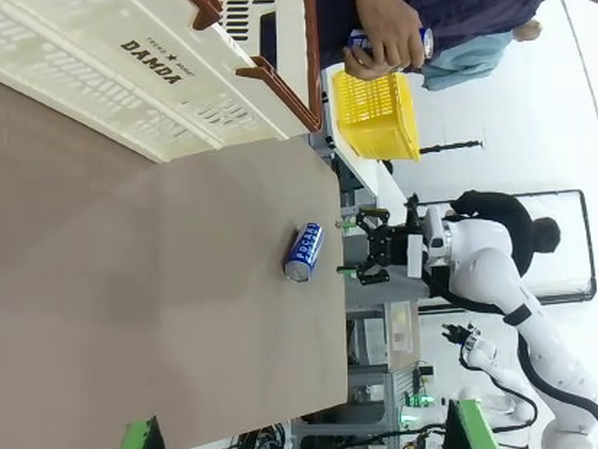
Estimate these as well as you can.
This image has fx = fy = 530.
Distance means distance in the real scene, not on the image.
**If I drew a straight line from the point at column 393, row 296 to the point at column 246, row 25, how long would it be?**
233.9 centimetres

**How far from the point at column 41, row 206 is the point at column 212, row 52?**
20.6 centimetres

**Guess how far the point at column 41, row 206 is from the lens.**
43.5 centimetres

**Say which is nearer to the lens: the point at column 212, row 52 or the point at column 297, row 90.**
the point at column 212, row 52

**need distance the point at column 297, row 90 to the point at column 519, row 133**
478.5 centimetres

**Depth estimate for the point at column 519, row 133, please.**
477.8 centimetres

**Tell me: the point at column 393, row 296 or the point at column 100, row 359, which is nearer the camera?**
the point at column 100, row 359

